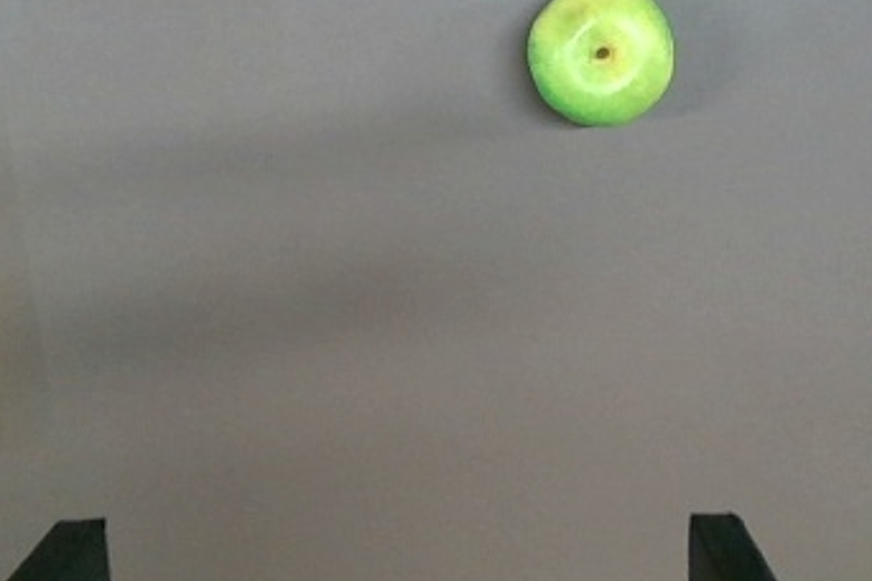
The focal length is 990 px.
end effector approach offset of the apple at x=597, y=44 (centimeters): 38
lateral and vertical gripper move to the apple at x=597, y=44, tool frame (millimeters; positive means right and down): (86, -88)
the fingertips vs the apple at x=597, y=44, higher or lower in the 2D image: lower
